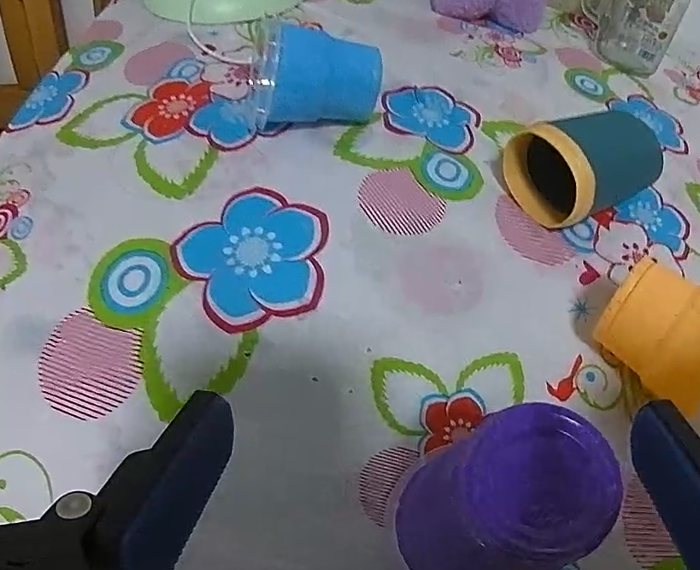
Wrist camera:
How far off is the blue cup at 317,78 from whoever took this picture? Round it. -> 31 cm
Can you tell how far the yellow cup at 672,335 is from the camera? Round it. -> 21 cm
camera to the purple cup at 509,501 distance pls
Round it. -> 13 cm
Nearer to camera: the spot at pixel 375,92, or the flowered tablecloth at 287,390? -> The flowered tablecloth at 287,390
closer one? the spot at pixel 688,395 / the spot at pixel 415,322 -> The spot at pixel 688,395
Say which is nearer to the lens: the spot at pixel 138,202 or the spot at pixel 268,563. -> The spot at pixel 268,563
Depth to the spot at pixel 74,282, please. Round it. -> 26 cm
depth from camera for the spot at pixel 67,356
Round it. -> 23 cm
